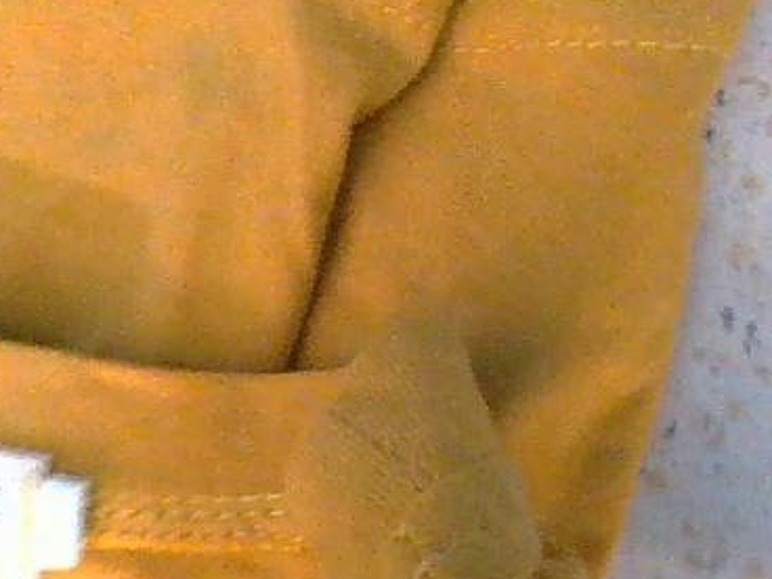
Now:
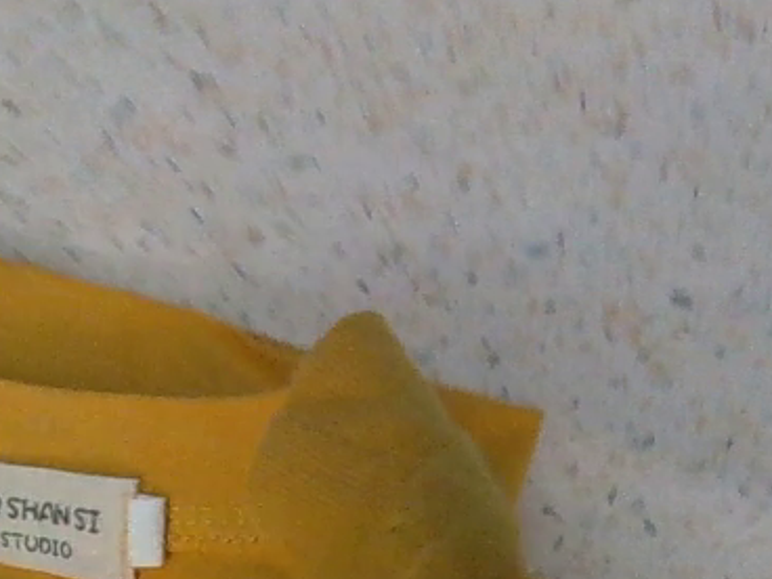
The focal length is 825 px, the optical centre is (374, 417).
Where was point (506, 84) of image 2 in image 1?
out of view
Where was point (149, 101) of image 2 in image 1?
out of view
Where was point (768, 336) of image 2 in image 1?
out of view
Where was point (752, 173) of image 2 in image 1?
out of view
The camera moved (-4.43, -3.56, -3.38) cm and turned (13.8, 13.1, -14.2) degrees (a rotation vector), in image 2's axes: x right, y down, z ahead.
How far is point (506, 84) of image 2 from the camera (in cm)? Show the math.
Same point in image 1: out of view, so can't triangulate
Depth ≈ 16.8 cm
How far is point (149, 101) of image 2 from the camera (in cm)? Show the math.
Same point in image 1: out of view, so can't triangulate
Depth ≈ 17.8 cm
